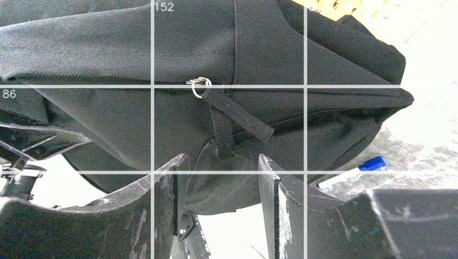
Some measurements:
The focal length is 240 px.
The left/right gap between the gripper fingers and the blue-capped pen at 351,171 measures 183 mm to the right.
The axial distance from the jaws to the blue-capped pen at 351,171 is 94 mm.
